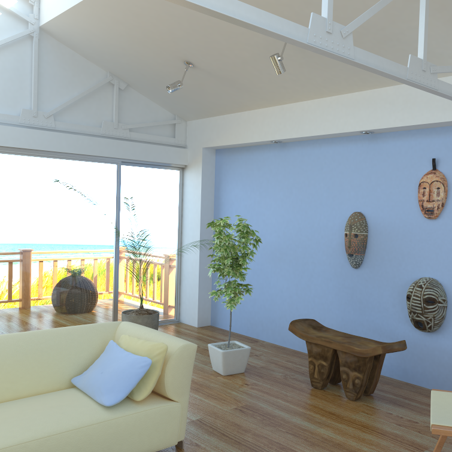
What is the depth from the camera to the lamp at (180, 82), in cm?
518.5
